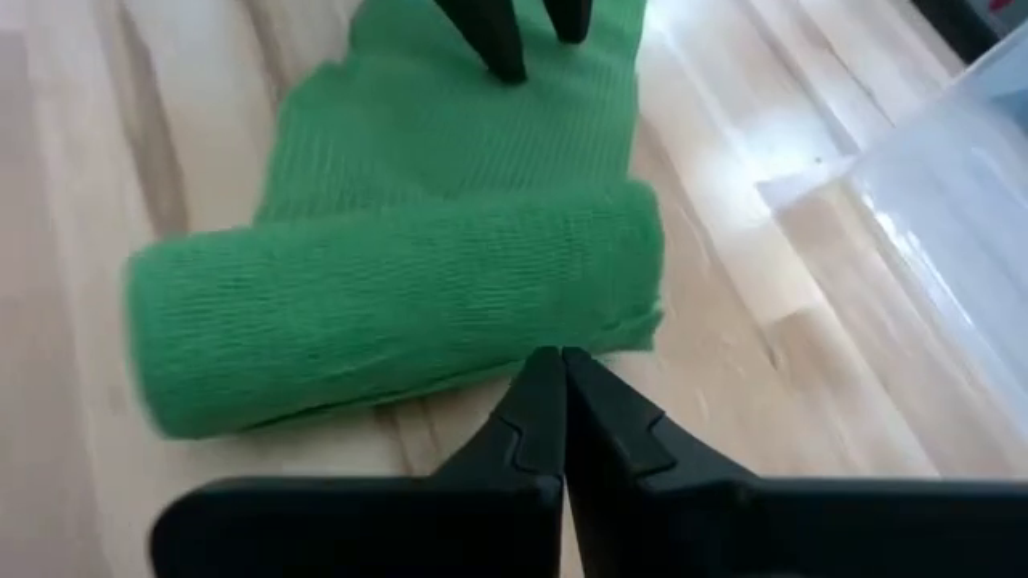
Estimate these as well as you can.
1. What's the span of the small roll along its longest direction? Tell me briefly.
Based on the photo, the length of the small roll is estimated at 0.115 m.
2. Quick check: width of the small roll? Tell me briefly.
The real width of the small roll is roughly 0.041 m.
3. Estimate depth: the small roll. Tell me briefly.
From where the picture was taken, the small roll is about 0.108 m away.
